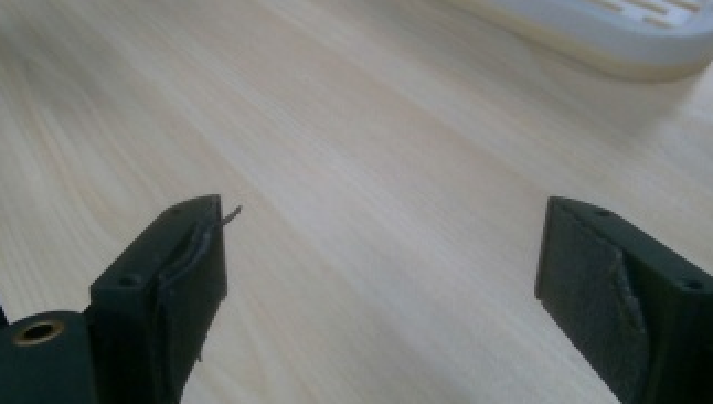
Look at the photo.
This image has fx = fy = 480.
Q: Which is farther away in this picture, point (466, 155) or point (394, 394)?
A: Point (466, 155)
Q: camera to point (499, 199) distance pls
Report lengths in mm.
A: 190 mm
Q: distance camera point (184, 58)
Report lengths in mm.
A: 255 mm
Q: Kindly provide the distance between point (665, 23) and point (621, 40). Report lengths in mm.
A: 29 mm
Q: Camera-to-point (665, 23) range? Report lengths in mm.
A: 213 mm
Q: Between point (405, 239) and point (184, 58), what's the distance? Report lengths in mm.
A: 161 mm
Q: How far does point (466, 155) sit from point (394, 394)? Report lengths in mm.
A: 99 mm
